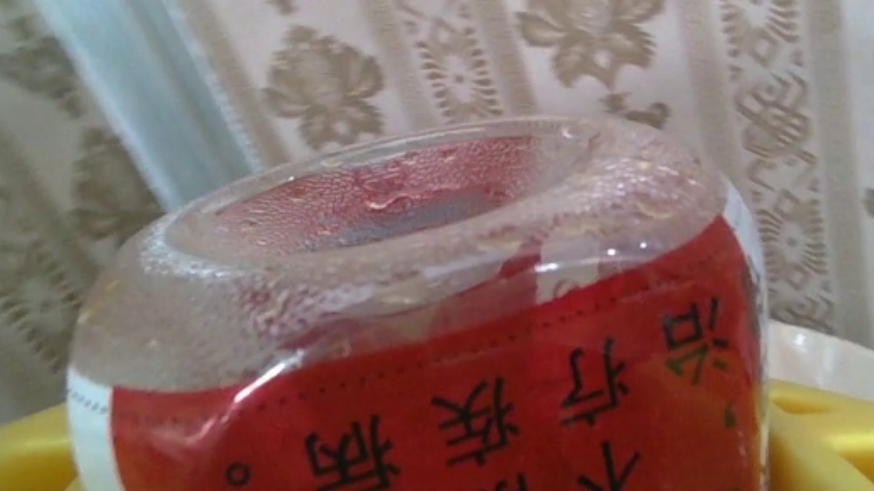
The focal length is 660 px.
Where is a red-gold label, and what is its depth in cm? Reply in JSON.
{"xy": [579, 428], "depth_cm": 5.5}
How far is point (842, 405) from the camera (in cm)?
7.7
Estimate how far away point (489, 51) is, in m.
0.324
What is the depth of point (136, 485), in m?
0.053
